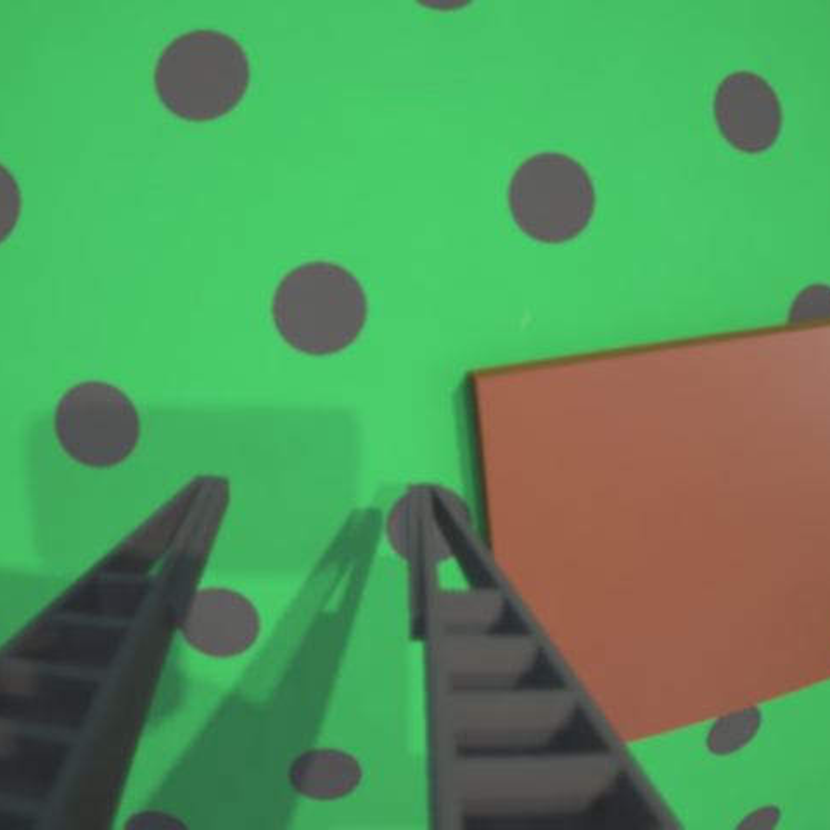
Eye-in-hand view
What does the arm have to do, in the gripper's frame, to bring its fingertips to the tile at pixel (687, 510)? Answer: right 68 millimeters, down 13 millimeters and forward 15 millimeters
How much should the hand move up or down, in its own frame, to line up with the point at (813, 287)? Answer: up 28 millimeters
How much do the fingers need to go left or right to get in line with the point at (813, 287)? Answer: right 97 millimeters
